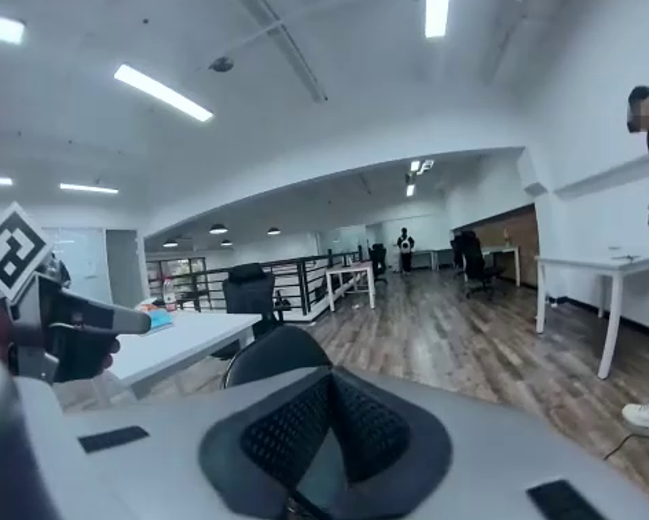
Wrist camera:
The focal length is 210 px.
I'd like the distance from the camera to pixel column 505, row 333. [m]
1.64
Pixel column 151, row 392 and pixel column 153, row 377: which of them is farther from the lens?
pixel column 151, row 392
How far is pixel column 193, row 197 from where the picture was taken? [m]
3.96
